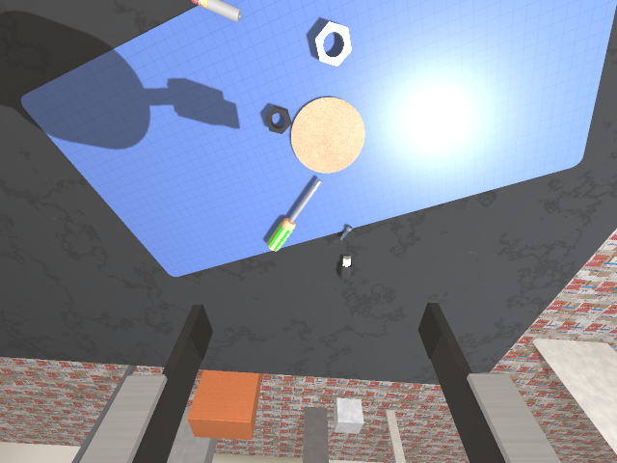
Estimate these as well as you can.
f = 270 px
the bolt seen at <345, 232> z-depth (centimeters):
39.1
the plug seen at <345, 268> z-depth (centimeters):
42.6
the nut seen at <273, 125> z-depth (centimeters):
30.6
